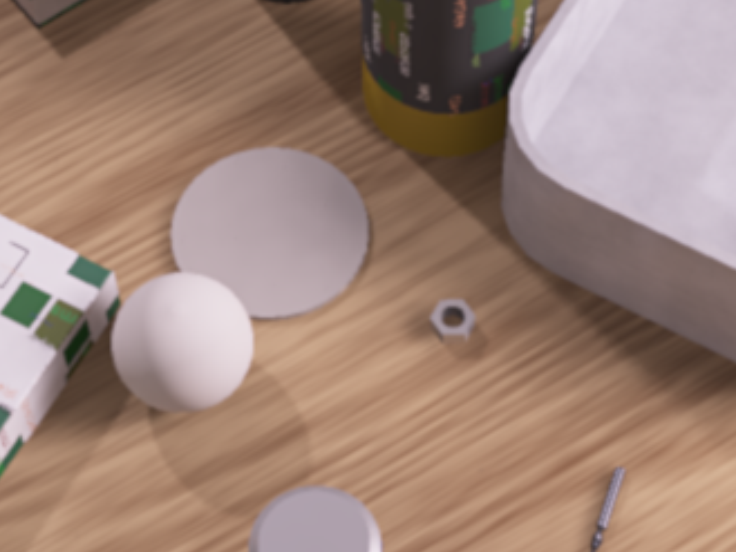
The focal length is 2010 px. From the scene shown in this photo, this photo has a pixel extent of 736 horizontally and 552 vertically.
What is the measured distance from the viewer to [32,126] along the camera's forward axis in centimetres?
105.7

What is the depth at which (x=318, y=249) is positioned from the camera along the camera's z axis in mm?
1015

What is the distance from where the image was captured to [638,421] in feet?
3.184

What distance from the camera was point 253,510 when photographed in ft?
3.117

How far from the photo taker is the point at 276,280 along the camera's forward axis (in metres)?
1.006

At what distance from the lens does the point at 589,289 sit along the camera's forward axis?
1005 millimetres

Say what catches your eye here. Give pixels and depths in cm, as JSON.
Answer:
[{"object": "coaster", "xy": [271, 231], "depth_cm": 102.0}]

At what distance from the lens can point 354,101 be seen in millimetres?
1063

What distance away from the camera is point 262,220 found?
1023 millimetres
